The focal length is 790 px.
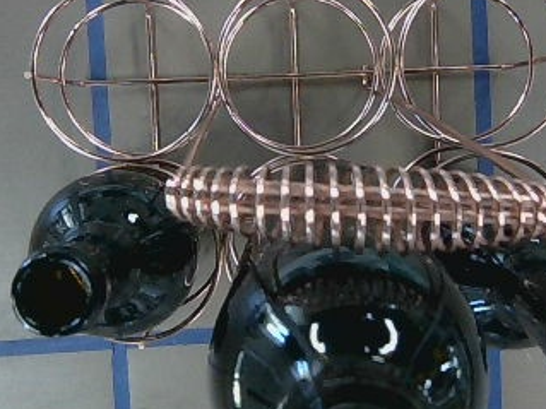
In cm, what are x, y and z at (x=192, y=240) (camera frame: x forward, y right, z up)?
(33.6, -3.4, -1.5)

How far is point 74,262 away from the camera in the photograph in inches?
9.57

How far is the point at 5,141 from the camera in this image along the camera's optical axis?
19.34 inches

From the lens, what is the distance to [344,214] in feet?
0.557

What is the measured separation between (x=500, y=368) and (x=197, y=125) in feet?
0.813

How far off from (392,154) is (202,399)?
0.197 metres

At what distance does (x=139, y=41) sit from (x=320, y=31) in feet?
0.364

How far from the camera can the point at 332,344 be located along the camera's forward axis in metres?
0.179

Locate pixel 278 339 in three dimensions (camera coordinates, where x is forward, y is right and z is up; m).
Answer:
(0.188, 0.001, -0.032)

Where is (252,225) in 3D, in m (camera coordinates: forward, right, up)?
(0.175, -0.004, -0.004)

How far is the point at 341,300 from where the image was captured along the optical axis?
0.619ft

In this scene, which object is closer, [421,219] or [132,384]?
[421,219]

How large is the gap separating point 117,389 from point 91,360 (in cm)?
2.5

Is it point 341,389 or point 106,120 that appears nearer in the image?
point 341,389

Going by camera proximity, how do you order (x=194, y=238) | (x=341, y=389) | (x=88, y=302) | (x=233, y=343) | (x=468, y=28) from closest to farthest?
1. (x=341, y=389)
2. (x=233, y=343)
3. (x=88, y=302)
4. (x=194, y=238)
5. (x=468, y=28)

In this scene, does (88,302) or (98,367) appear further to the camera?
(98,367)

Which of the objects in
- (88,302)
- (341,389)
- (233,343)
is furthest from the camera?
(88,302)

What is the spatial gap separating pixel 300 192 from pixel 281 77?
1.044 ft

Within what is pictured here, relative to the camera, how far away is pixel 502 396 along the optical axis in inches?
20.14

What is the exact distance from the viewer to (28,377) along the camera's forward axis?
510 mm

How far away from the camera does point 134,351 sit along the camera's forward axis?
0.508 metres

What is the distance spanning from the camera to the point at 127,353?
1.666ft

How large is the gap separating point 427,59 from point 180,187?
336mm
